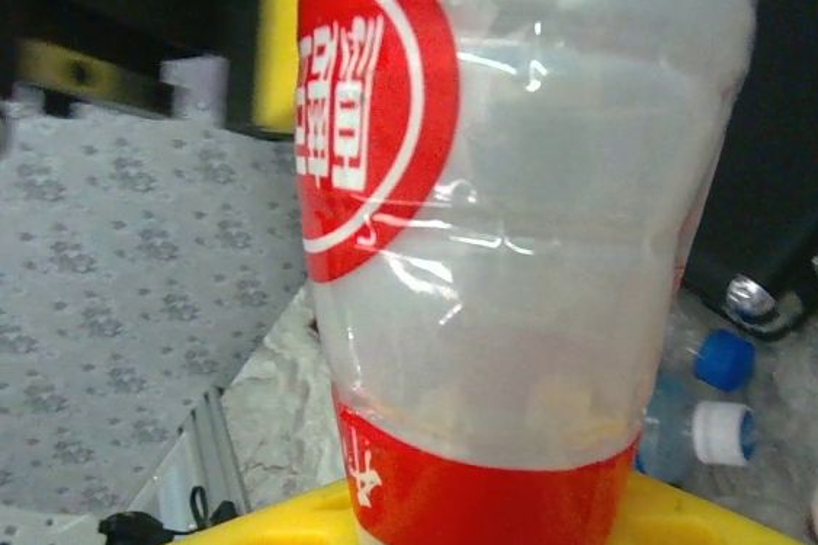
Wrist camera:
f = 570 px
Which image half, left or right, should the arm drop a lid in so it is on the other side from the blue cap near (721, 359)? Left.
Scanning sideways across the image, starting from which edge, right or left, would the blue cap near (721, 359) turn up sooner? Right.
